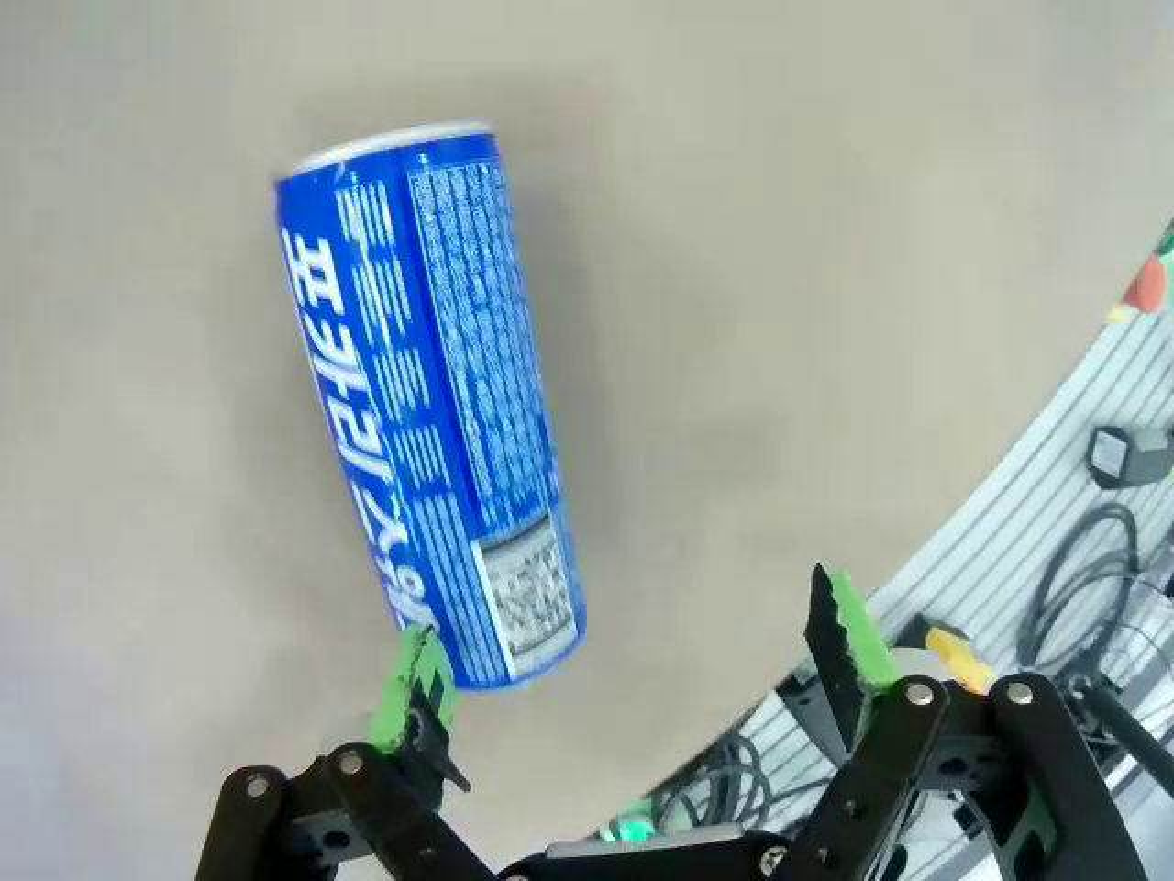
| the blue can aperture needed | 4.9 centimetres |
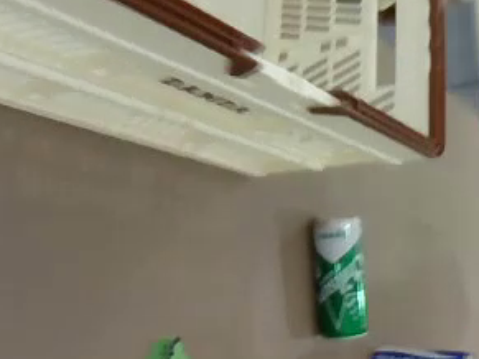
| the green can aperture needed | 5.6 centimetres |
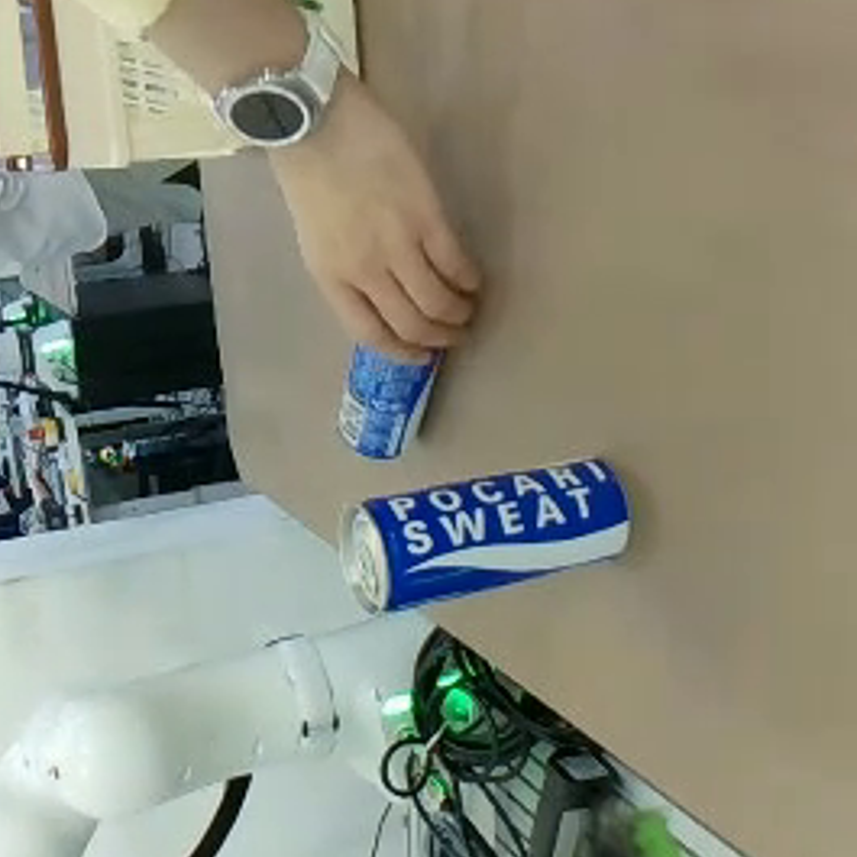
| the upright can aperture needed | 4.9 centimetres |
